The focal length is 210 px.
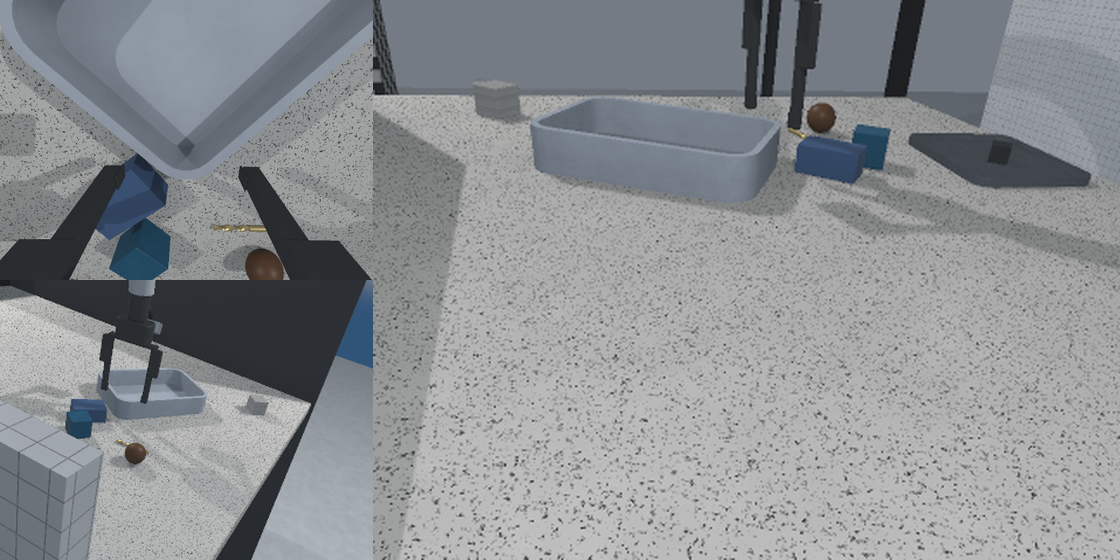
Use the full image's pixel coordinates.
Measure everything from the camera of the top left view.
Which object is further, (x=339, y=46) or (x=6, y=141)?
(x=6, y=141)

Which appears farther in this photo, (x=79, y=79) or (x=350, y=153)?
(x=350, y=153)

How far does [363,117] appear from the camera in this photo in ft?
0.603

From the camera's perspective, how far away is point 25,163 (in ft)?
0.648

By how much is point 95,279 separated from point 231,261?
17.3cm

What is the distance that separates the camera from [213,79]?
6.57 inches

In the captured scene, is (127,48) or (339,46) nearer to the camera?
(339,46)

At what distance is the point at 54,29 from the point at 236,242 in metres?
0.265

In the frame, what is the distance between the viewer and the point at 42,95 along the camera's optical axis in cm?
17.3

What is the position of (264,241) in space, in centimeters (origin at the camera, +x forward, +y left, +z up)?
(24.0, -9.0, -11.7)

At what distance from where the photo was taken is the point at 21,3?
0.115 m

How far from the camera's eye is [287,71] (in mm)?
151

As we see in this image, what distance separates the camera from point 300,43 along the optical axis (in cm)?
15.8

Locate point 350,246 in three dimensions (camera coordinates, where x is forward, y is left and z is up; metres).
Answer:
(0.245, -0.192, -0.125)

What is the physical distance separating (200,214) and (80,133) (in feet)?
0.473

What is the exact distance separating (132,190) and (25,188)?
122 mm

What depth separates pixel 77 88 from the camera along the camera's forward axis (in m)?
0.129
